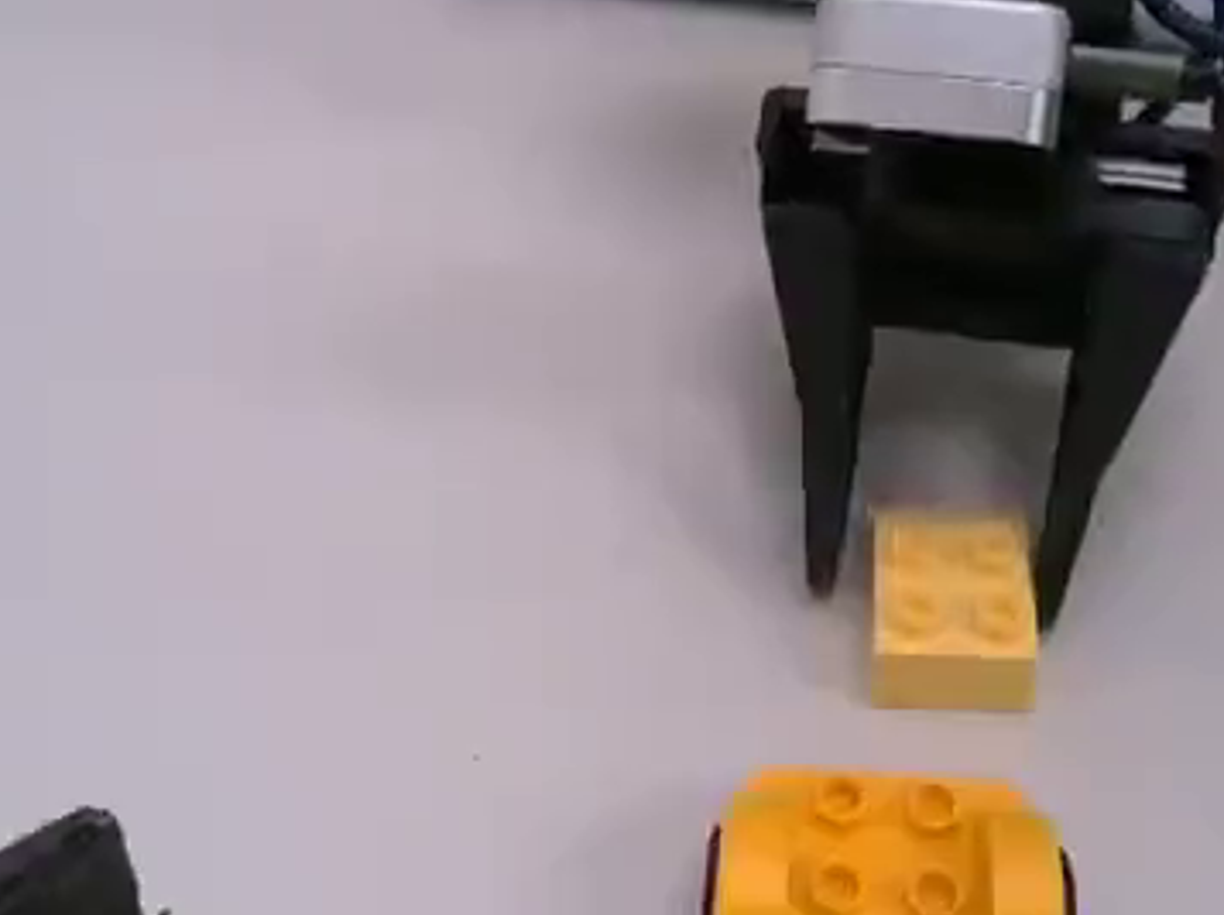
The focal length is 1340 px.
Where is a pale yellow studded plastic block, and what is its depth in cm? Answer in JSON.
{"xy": [954, 594], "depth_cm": 27.5}
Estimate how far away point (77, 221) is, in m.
0.39
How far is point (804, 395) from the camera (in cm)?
27.7
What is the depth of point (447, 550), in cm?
30.1
